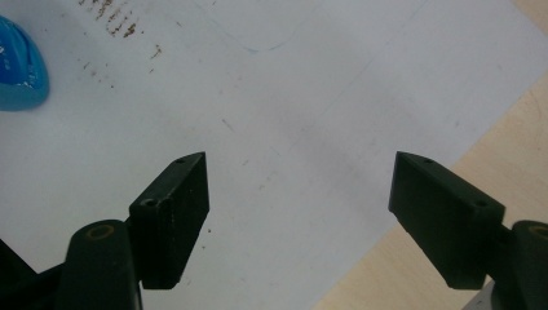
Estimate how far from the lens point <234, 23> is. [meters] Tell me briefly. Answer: The z-distance from the camera to point <234, 23> is 0.264 m.
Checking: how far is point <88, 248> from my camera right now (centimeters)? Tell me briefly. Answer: In this image, the depth of point <88, 248> is roughly 6.0 cm.
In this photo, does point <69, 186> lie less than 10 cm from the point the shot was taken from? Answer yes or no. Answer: No.
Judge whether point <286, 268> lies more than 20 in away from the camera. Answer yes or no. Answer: No.
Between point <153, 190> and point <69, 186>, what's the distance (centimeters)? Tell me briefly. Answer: From point <153, 190> to point <69, 186> it is 26.1 cm.
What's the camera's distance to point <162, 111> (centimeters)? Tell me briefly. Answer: Point <162, 111> lies at roughly 26.9 cm from the camera.
